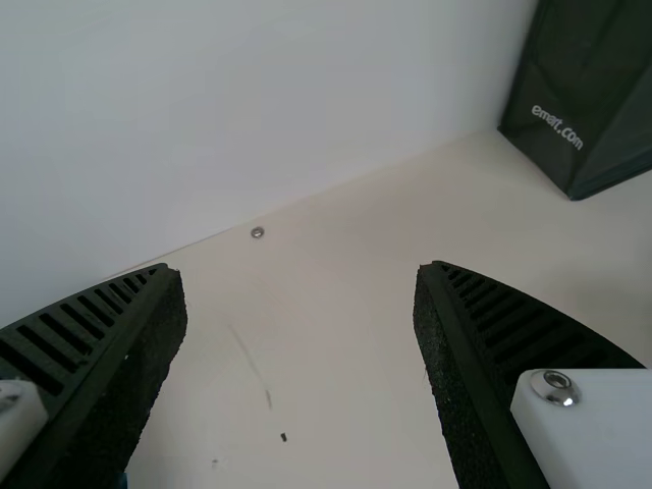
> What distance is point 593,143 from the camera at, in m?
~0.372 m
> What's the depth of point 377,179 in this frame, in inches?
~17.9 in
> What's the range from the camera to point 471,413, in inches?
~2.9 in
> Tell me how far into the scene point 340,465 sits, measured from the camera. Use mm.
~308 mm
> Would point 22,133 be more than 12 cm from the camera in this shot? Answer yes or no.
yes
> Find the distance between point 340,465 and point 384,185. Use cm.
~28.1 cm
